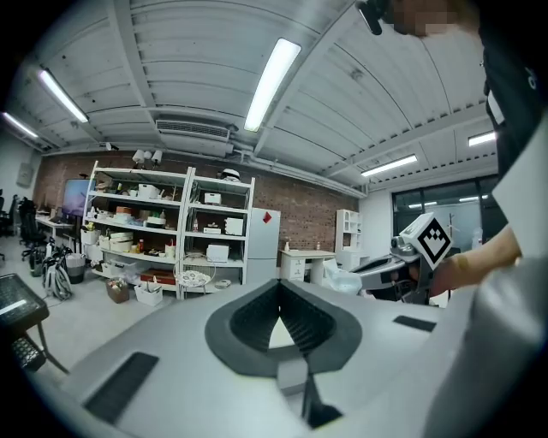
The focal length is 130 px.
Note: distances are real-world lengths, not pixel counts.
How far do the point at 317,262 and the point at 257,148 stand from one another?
2706mm

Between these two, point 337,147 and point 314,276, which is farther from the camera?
point 314,276

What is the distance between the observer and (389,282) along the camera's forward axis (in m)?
0.154

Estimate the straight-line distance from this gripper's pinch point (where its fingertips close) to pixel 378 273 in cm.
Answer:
17.0

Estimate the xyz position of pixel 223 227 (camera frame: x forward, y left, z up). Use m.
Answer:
(2.388, 1.028, -0.177)

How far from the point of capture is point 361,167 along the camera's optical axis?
271.7cm

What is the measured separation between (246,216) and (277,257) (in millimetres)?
1243

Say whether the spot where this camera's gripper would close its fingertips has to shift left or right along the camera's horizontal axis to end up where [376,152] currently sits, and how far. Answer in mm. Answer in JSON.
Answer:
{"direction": "right", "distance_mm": 1843}

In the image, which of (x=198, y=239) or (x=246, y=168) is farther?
(x=246, y=168)

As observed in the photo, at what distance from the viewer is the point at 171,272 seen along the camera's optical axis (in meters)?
1.718

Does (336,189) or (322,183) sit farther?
(336,189)

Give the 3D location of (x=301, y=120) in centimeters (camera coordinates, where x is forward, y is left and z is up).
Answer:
(169.1, -39.1, 150.6)

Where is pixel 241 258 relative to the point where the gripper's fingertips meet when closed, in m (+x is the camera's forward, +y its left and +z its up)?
(1.982, 0.604, -0.639)

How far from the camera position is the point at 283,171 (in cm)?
270.7

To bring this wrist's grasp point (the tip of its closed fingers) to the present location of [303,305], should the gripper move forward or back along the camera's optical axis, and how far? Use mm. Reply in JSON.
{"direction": "back", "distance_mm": 36}

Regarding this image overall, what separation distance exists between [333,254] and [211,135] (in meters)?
3.306

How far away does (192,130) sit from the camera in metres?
1.605

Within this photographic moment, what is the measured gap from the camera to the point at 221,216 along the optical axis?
2.388 metres

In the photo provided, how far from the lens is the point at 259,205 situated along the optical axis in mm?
2701

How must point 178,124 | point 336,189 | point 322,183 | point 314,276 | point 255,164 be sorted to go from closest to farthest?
point 178,124 < point 255,164 < point 314,276 < point 322,183 < point 336,189

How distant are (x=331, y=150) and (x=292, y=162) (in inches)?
38.84

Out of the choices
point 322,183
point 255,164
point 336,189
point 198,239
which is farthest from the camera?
point 336,189

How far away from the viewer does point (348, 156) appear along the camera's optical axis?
2.424 metres

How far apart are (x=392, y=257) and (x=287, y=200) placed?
2828 mm

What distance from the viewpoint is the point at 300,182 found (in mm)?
3159

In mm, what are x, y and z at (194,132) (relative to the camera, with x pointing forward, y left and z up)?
(1615, 1281, 1354)

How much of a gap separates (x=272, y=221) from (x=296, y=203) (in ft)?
3.801
